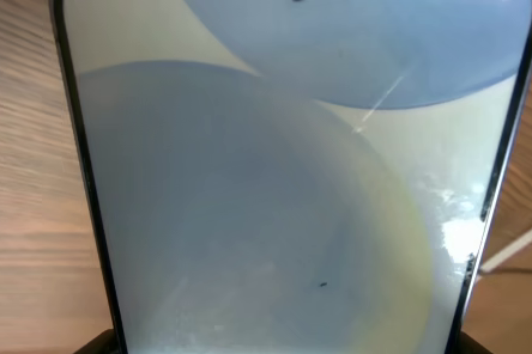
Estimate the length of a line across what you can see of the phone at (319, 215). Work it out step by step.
Actual size ~ 7.4 cm
Endpoints: (92, 215), (491, 215)
Size in pixels = 491 - 92 = 399 px
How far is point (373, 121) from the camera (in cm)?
6.5
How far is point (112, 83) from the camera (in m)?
0.06
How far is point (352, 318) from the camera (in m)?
0.08
